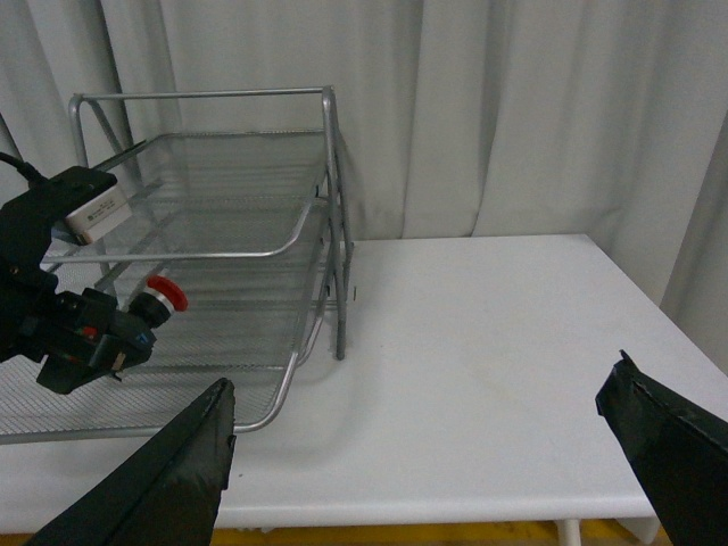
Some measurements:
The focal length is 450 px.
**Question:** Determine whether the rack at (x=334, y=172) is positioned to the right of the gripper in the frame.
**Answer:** No

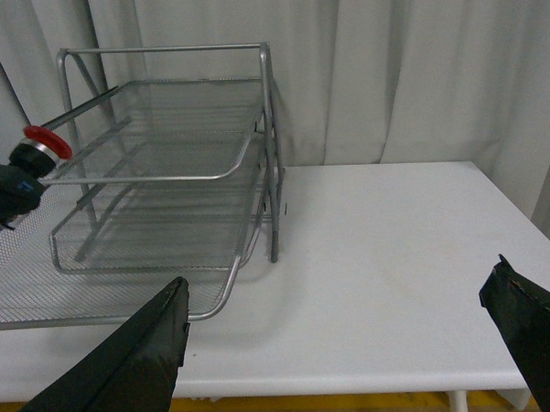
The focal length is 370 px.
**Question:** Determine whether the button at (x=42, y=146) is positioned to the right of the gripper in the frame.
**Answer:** No

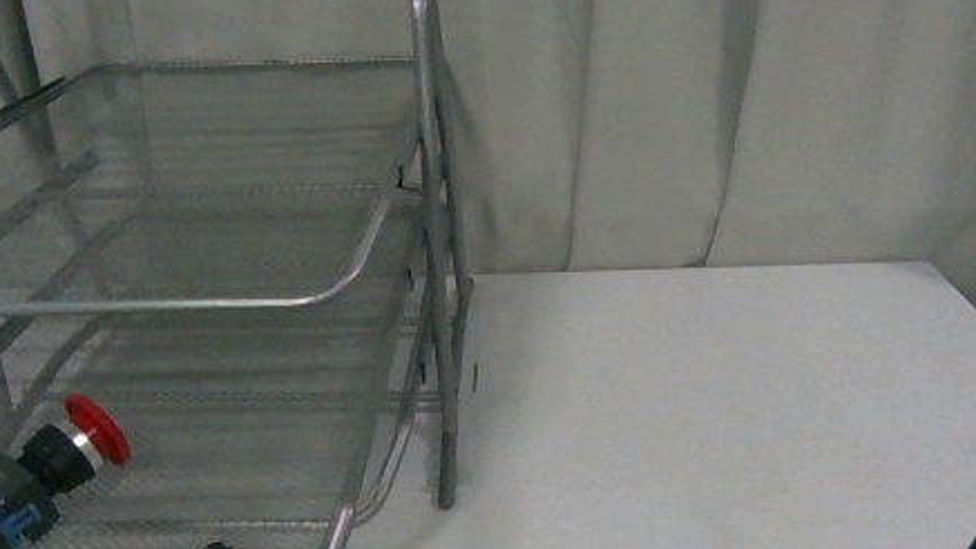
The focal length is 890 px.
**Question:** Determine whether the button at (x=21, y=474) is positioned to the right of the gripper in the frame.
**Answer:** No

